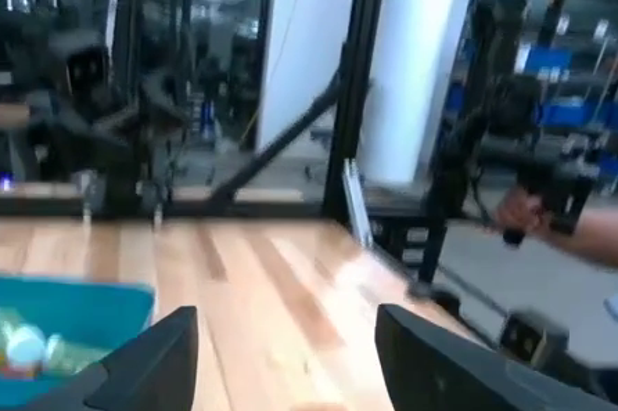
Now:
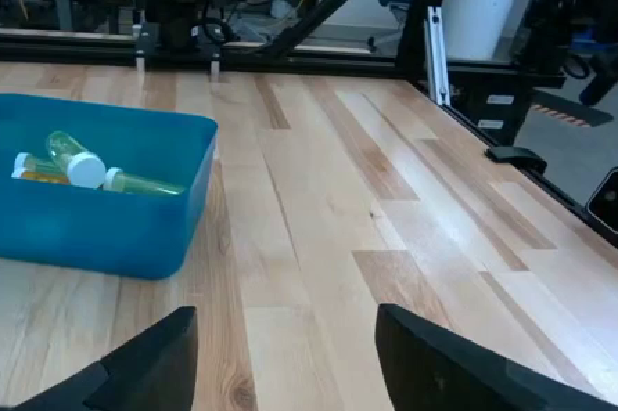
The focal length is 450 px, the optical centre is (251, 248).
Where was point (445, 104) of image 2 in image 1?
[368, 245]
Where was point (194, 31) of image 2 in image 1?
[138, 185]
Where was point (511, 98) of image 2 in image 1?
[427, 233]
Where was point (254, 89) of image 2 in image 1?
[195, 238]
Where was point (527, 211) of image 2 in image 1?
hidden
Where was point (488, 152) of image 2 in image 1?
[409, 292]
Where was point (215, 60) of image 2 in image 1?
[158, 213]
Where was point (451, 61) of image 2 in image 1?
[370, 207]
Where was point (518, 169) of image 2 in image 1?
[437, 308]
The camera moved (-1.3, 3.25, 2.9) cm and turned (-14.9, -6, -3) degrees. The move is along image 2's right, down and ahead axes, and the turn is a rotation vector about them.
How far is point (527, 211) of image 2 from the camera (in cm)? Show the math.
In image 1: hidden, so can't triangulate
Estimated depth ≈ 41.3 cm
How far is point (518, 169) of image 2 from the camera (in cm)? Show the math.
In image 1: (437, 308)
Lens distortion: small
With the camera's turn undone = (437, 308) rotated by (14.9, 6, 3) degrees = (494, 202)
Parallax in y = 202 - 169 = 33 px
Pixels from centre = 202 - 248 = -46 px
Depth = (focal length · move down - pixels from centre · move ahead) / parallax = (450 · 3.25 - (-46) · 2.9) / 33 = (1462.5 - (-133.4)) / 33 = 1595.9 / 33 = 48.4 cm
